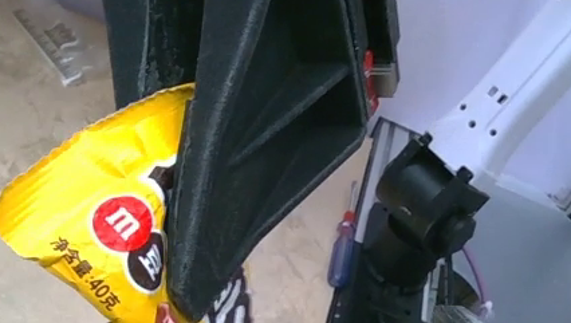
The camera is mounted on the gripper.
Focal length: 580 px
Operator: Of the spot at pixel x=335, y=99 and the spot at pixel x=55, y=203, which one is farther from the camera? Tell me briefly.
Robot: Looks like the spot at pixel x=335, y=99.
Operator: Do you think the spot at pixel x=497, y=89 or the spot at pixel x=170, y=51 is closer to the camera? Tell me briefly.
Robot: The spot at pixel x=170, y=51 is closest.
Operator: what is distance between the spot at pixel x=406, y=27 and the spot at pixel x=55, y=203
Tell me briefly.
Robot: roughly 677 millimetres
Operator: Quick one: depth of the spot at pixel x=174, y=203? Tell me briefly.
Robot: That's 130 millimetres.
